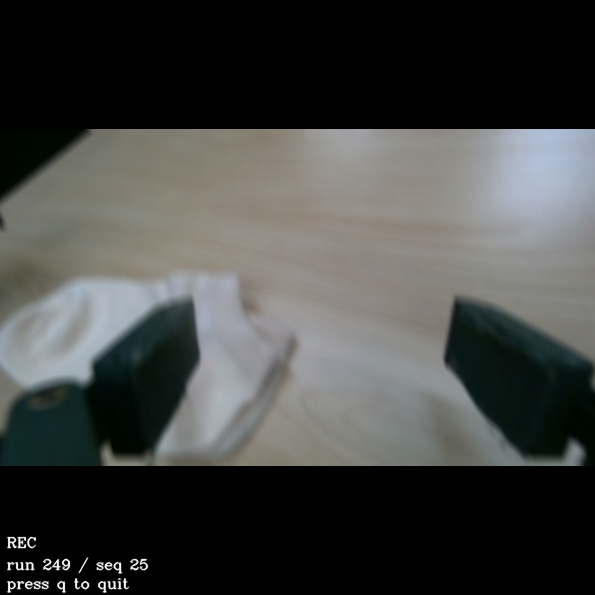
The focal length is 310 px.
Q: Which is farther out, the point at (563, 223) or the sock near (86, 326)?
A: the sock near (86, 326)
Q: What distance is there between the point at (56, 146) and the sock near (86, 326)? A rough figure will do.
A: 50 cm
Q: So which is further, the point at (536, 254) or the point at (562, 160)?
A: the point at (562, 160)
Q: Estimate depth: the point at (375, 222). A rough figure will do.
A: 19 cm
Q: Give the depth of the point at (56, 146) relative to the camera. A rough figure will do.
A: 51 cm
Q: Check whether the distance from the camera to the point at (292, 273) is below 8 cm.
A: no
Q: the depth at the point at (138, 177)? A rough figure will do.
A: 33 cm
